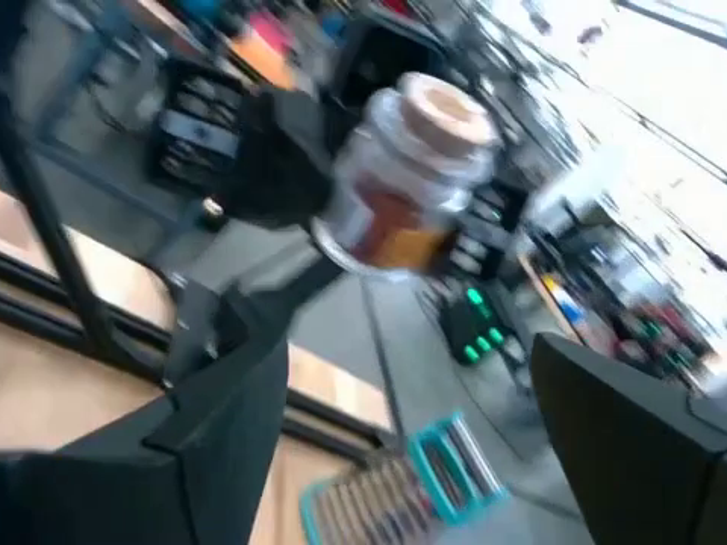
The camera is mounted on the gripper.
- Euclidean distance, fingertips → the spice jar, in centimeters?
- Straight-line range from the fingertips to the spice jar: 5.6cm.
